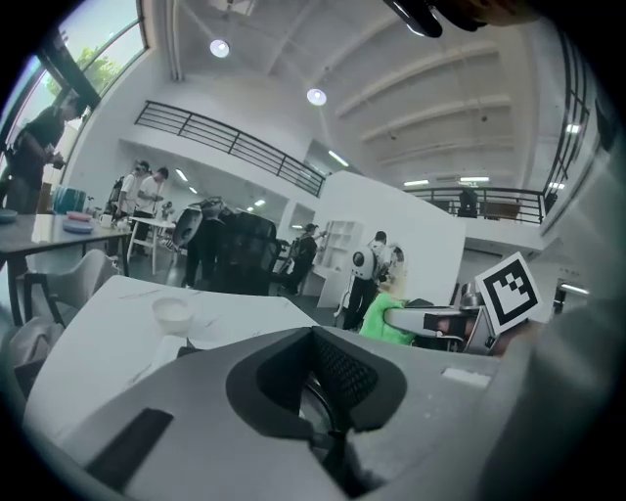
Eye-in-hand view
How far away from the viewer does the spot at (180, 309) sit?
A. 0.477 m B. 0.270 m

B

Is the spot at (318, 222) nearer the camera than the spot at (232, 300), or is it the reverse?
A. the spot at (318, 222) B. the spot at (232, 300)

B

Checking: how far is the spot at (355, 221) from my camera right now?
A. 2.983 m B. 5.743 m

A

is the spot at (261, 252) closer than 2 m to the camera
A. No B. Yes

B

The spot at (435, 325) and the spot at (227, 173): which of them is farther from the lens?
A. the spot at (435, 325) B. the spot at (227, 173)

B

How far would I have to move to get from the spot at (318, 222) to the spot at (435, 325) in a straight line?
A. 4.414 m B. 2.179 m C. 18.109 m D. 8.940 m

A

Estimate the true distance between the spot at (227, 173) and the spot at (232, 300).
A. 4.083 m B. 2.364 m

A

